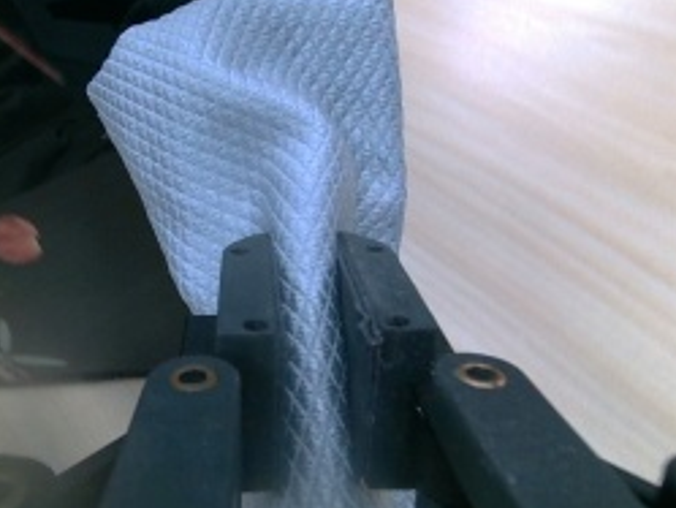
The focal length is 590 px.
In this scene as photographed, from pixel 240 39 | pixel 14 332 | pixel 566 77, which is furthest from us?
pixel 566 77

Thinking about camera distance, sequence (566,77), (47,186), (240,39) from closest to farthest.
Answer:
(240,39) → (47,186) → (566,77)

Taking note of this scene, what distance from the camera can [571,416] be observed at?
0.708ft

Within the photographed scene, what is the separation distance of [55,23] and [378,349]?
0.10 m

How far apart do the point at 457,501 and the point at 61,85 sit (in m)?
0.12

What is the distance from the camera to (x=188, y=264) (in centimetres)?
12.0

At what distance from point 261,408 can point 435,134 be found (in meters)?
0.24

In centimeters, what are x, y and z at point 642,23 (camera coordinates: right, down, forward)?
(16.0, -12.4, 34.0)

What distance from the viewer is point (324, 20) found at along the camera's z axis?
112 millimetres

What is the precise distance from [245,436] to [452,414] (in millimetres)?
28

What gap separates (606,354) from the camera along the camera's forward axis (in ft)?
0.75

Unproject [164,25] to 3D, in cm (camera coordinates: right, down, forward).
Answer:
(-3.2, -4.3, 10.6)

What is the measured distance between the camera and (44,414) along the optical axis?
0.21 metres

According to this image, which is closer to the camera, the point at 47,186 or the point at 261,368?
the point at 261,368

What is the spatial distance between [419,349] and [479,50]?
28.8 cm

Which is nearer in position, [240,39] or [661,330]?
[240,39]

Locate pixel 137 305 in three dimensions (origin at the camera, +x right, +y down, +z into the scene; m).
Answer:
(-0.067, 0.017, 0.189)

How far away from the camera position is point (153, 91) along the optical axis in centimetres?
10.7

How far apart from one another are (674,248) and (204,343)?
0.23 meters

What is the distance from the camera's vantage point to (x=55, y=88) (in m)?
0.13

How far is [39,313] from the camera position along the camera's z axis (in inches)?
7.30

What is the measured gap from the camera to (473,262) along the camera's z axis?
0.25 m

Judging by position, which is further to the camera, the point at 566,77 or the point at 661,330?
the point at 566,77
